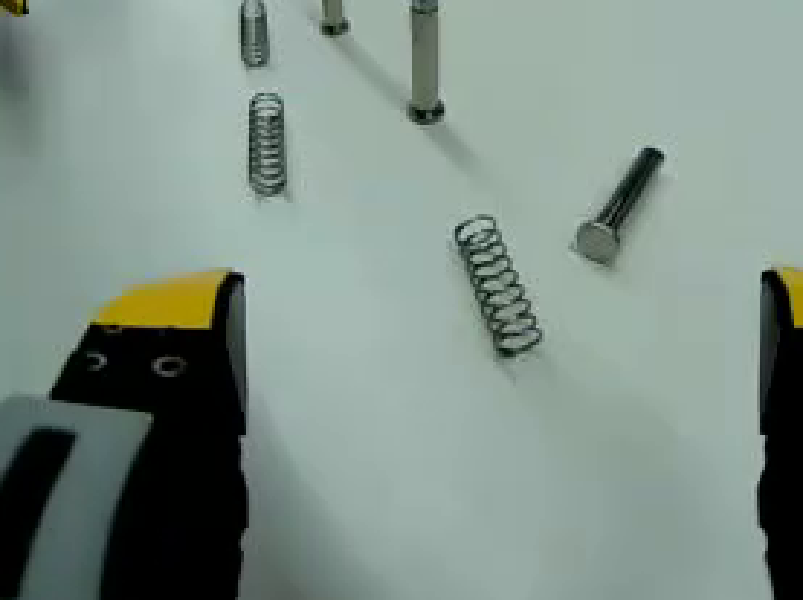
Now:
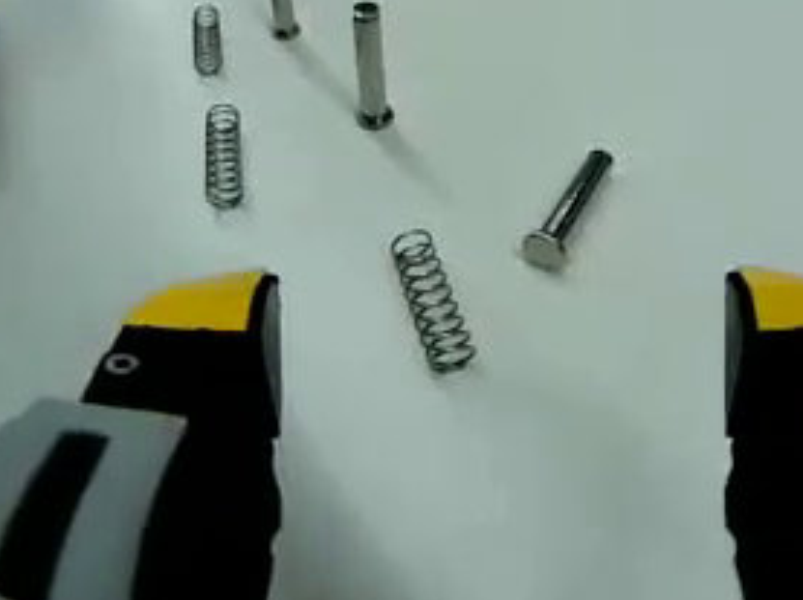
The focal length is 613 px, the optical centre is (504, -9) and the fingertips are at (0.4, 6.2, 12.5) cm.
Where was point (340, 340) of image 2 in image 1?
[395, 325]
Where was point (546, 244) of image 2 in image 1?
[601, 235]
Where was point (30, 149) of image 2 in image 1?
[65, 133]
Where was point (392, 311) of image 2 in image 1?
[456, 295]
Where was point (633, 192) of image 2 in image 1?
[680, 189]
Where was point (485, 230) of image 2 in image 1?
[536, 222]
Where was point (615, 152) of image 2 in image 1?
[666, 150]
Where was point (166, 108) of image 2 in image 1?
[208, 97]
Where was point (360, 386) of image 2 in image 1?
[413, 372]
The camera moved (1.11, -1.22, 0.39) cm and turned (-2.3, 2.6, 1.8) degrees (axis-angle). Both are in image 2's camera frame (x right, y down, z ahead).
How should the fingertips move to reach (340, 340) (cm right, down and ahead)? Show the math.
In image 1: (395, 325)
Lens distortion: too large to triangulate
Depth by eye ≈ 17.1 cm
Right of the camera ≈ -5.3 cm
Down from the camera ≈ 11.3 cm
Offset = (right, down, depth) − fingertips = (-5.3, 11.3, 17.1) − (0.4, 6.2, 12.5) = (-5.7, 5.1, 4.6) cm
If I closed now, would that point be between the fingertips? no
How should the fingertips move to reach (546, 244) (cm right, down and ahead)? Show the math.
In image 1: (601, 235)
Lens distortion: large, but it mostly cancels out here
Corrected for the turn = (601, 235) rotated by (2.3, -2.6, -1.8) degrees = (579, 203)
Parallax in y = 203 − 244 = -41 px
Pixels from centre = 203 − (-9) = 212 px
Depth = (focal length × move down − pixels from centre × move ahead) ÷ parallax = (613 × (-1.22) − 212 × 0.39) ÷ (-41) = (-747.86 − 82.68) ÷ (-41) = -830.54 ÷ (-41) = 20.3 cm
Right of the camera ≈ 1.5 cm
Down from the camera ≈ 8.9 cm
Offset = (right, down, depth) − fingertips = (1.5, 8.9, 20.3) − (0.4, 6.2, 12.5) = (1.1, 2.7, 7.8) cm
If I closed now, would that point be between the fingertips? no
